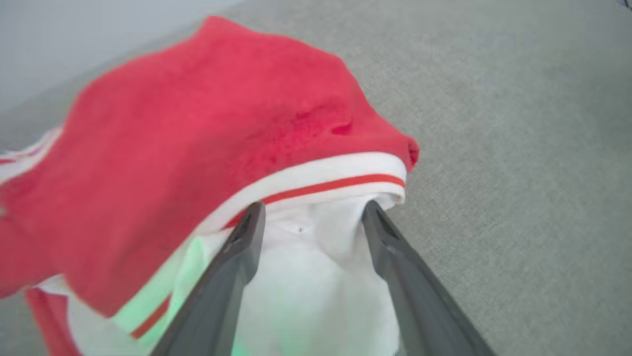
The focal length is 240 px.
In the actual world, the point at (386, 263) is how far from the point at (534, 116) (cm)? A rough figure will do.
Answer: 22 centimetres.
In the actual world, the point at (537, 107) is how far from the point at (295, 13) (cm)? A rough figure will do.
Answer: 25 centimetres.
In the actual world, the point at (452, 124) is how far from the point at (521, 250) (cm)? A rough figure will do.
Answer: 10 centimetres.
What's the depth of the point at (534, 116) in this frame (cm)? A rough figure will do.
Answer: 20 centimetres.
Relative to the camera, is the point at (540, 266) nearer than the point at (386, 263)?
Answer: No.
How far is the point at (295, 13) from where the picture was taken (cm)? A rough figure will do.
Answer: 25 centimetres.
Camera distance of the point at (452, 124) (cm)? A rough figure will do.
Answer: 19 centimetres.
The point at (521, 250): less than 36 centimetres from camera?
Answer: Yes.
